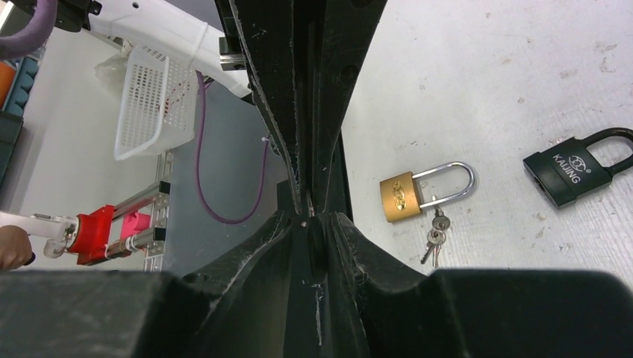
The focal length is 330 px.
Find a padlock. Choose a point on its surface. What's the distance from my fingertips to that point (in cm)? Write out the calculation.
Where the fingertips would meet: pixel (307, 218), depth ≈ 14.9 cm
Padlock: pixel (568, 173), depth ≈ 30.0 cm
Forward = object depth − fingertip depth = 30.0 − 14.9 = 15.1 cm
Right of the fingertips ≈ 24.1 cm
Down from the fingertips ≈ -2.3 cm
Straight-line distance = √(forward² + right² + down²) = √(15.1² + 24.1² + (-2.3)²) = 28.5 cm
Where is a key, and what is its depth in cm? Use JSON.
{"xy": [440, 223], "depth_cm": 38.5}
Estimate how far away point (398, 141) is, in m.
0.46
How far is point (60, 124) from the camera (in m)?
2.09
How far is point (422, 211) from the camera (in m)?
0.40
